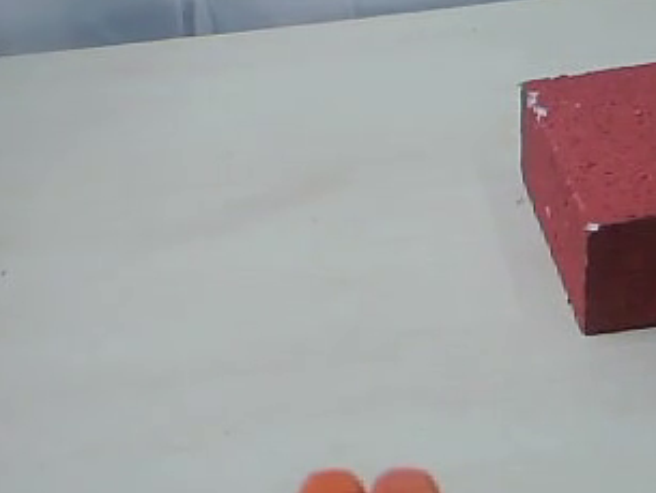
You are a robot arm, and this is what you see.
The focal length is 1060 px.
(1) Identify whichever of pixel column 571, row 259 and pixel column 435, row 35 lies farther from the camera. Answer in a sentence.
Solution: It would be pixel column 435, row 35.
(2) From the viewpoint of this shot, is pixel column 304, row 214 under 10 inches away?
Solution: Nope
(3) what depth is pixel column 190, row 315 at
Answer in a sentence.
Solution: The camera is 17.6 inches from pixel column 190, row 315.
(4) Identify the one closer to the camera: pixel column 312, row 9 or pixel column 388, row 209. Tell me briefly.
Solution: Pixel column 388, row 209, by the look of it.
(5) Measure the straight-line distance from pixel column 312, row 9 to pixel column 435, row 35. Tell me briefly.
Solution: approx 4.8 inches
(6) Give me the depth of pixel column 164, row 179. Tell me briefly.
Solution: About 21.4 inches from the camera.
